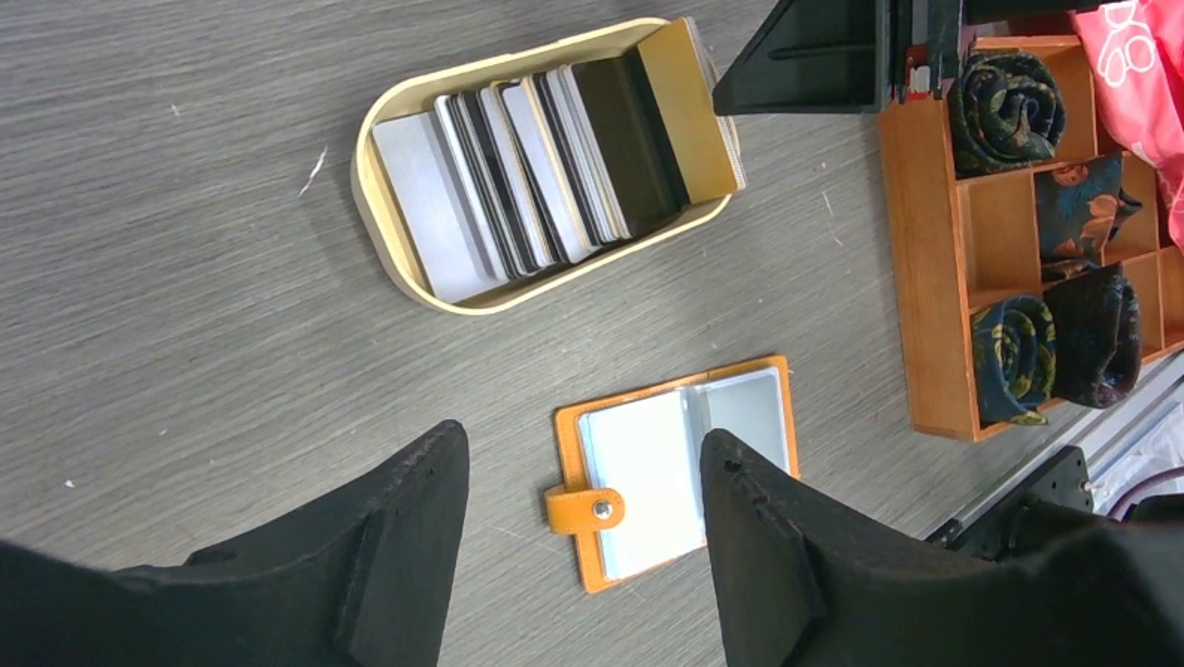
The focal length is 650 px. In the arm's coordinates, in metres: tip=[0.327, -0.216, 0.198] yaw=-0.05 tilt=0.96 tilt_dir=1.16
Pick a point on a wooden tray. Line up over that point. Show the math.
Wooden tray: at (946, 261)
Spot straight below the gripper: (417, 391)
Offset right in the image ~ 0.329 m
Offset up in the image ~ 0.078 m
Image right, in the arm's axes = (cos(yaw), sin(yaw)) = (cos(-0.05), sin(-0.05)) = (0.999, -0.050)
Image up, in the arm's axes = (-sin(yaw), cos(yaw)) = (0.050, 0.999)
Move = offset right * image right + offset up * image up = 0.329 * (0.999, -0.050) + 0.078 * (0.050, 0.999) = (0.333, 0.061) m
Goal = tip + move = (0.327, -0.216) + (0.333, 0.061) = (0.660, -0.155) m
Distance to move = sqrt(0.333**2 + 0.061**2) = 0.339 m
Lined up before moving (within 0.02 m)? 0.339 >= 0.02, so no
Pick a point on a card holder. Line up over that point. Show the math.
Card holder: at (589, 511)
Spot straight below the gripper: (417, 391)
Offset right in the image ~ 0.083 m
Offset up in the image ~ -0.062 m
Image right, in the arm's axes = (cos(yaw), sin(yaw)) = (cos(-0.05), sin(-0.05)) = (0.999, -0.050)
Image up, in the arm's axes = (-sin(yaw), cos(yaw)) = (0.050, 0.999)
Move = offset right * image right + offset up * image up = 0.083 * (0.999, -0.050) + (-0.062) * (0.050, 0.999) = (0.080, -0.066) m
Goal = tip + move = (0.327, -0.216) + (0.080, -0.066) = (0.407, -0.282) m
Distance to move = sqrt(0.080**2 + (-0.066)**2) = 0.104 m
Lined up before moving (within 0.02 m)? 0.104 >= 0.02, so no
